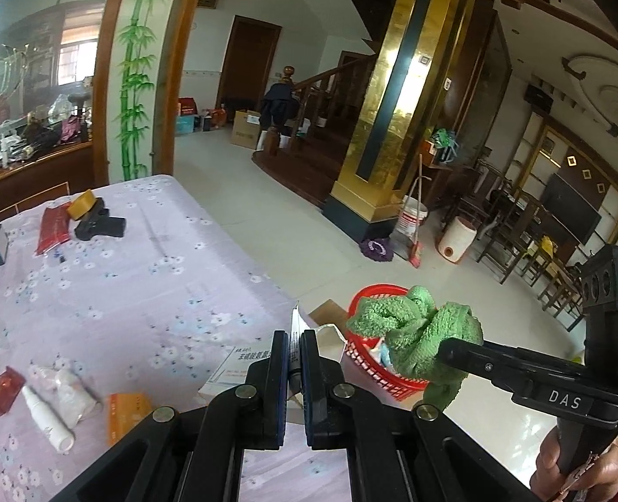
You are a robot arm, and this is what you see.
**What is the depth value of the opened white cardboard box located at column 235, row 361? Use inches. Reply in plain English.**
It's roughly 5.6 in from the lens.

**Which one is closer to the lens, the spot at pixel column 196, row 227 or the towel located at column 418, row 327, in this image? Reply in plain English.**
The towel located at column 418, row 327 is closer to the camera.

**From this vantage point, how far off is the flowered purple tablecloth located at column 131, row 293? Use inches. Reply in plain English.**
It's roughly 13.4 in from the lens.

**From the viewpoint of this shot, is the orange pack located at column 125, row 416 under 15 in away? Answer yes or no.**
yes

